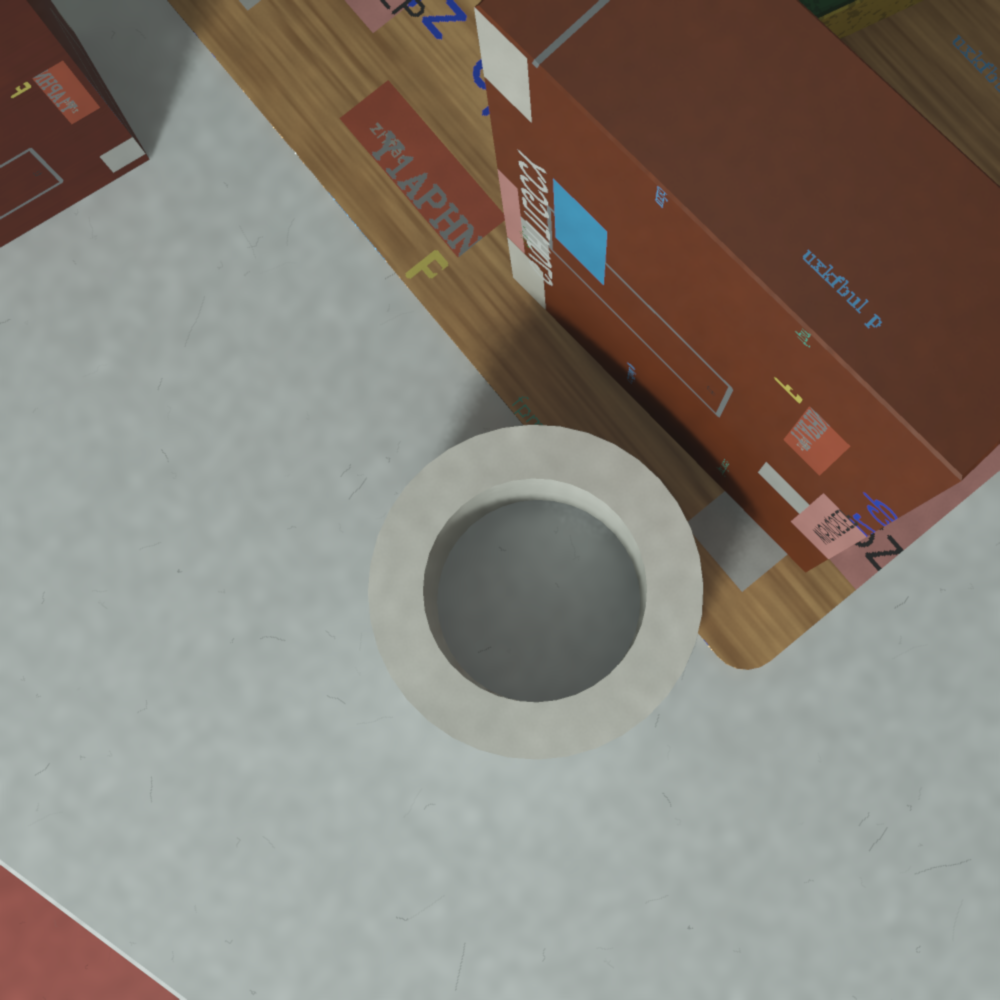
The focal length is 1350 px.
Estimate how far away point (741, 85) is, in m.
0.313
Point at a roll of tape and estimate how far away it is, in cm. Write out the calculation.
Position in the image: (493, 486)
Opposite edges: (386, 666), (684, 517)
Apparent span = √((684 − 386)² + (666 − 517)²) = 333 px
Real span ≈ 11.3 cm
Depth = focal length × real span / apparent span = 1350 × 11.3 / 333 = 45.8 cm
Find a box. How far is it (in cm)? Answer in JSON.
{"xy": [754, 249], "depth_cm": 30.7}
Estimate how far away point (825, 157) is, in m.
0.309
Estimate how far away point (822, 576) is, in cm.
49.9
